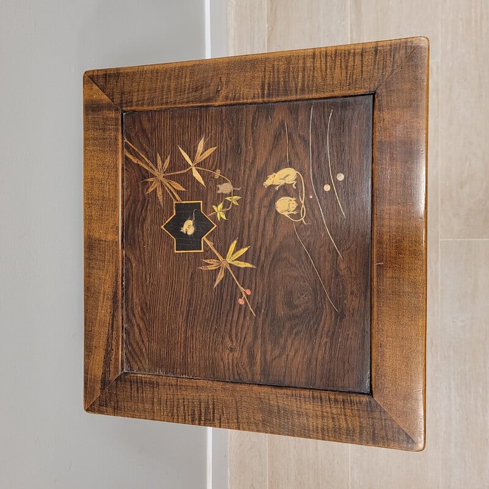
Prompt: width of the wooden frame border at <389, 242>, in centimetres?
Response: 44.6 cm

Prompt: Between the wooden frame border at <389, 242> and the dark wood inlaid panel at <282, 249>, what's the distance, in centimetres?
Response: 12.6 cm

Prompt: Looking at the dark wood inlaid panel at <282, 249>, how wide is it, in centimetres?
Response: 33.3 cm

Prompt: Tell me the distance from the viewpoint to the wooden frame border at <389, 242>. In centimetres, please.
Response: 83.2 cm

